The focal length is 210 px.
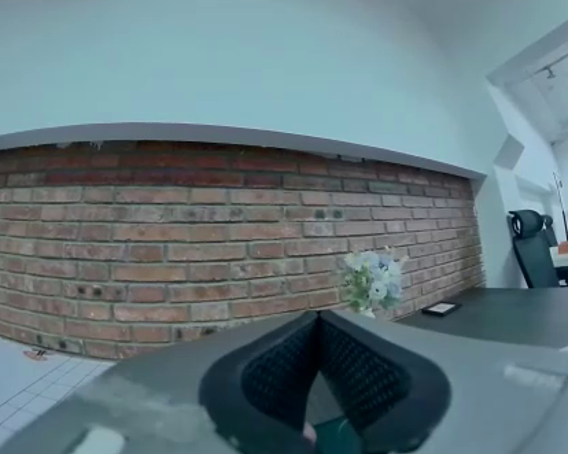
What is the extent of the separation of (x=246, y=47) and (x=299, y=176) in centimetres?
50.3

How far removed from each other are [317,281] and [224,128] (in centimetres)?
55.1

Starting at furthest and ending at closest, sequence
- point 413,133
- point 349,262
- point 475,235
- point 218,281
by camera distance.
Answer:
1. point 475,235
2. point 413,133
3. point 218,281
4. point 349,262

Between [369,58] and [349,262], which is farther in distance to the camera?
[369,58]

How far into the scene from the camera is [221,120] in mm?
520

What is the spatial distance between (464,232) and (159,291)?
1411 mm

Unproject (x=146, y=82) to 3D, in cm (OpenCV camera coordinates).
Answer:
(-41.7, -40.4, 47.0)

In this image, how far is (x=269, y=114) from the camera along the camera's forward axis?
1.832 ft

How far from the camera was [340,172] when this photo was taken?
748mm

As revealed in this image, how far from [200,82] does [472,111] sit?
152.3 centimetres

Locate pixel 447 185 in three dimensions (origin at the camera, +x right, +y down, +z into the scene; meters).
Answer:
(0.905, -0.213, 0.921)

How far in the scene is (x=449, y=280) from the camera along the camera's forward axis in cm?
83.1

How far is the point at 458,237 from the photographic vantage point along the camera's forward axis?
889 mm

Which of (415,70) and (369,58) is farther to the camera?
(415,70)

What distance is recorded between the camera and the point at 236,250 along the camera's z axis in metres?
0.62

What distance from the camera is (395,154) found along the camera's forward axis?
694 mm

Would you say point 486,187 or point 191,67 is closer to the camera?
point 191,67

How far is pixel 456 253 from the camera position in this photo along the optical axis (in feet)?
2.85

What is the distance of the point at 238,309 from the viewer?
602mm

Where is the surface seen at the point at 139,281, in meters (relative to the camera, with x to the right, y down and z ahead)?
(-0.418, 0.164, 0.543)

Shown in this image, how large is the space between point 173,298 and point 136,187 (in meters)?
0.35

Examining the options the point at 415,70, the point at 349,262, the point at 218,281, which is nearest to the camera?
the point at 349,262

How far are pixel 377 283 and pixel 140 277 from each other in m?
0.63
